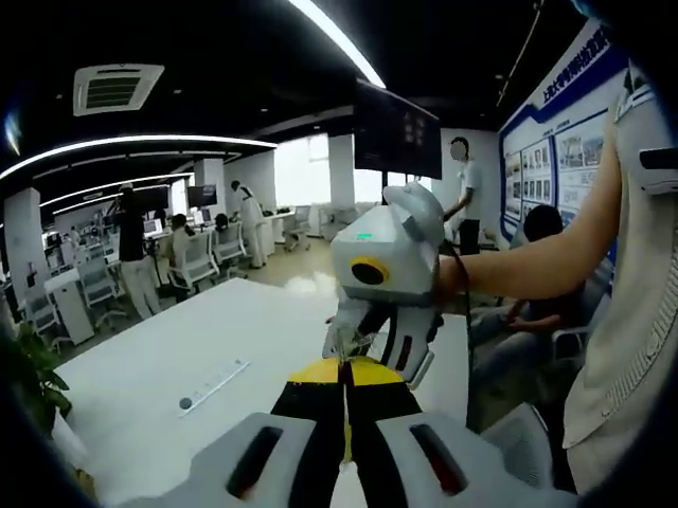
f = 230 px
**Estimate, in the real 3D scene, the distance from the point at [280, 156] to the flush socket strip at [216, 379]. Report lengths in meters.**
6.0 metres.

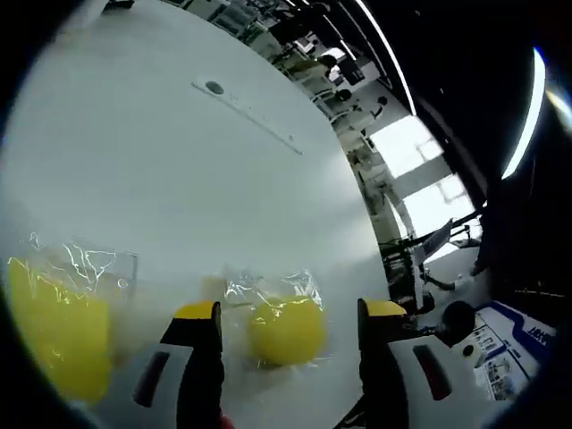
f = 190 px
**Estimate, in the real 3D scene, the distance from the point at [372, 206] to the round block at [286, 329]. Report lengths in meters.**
4.8 metres.

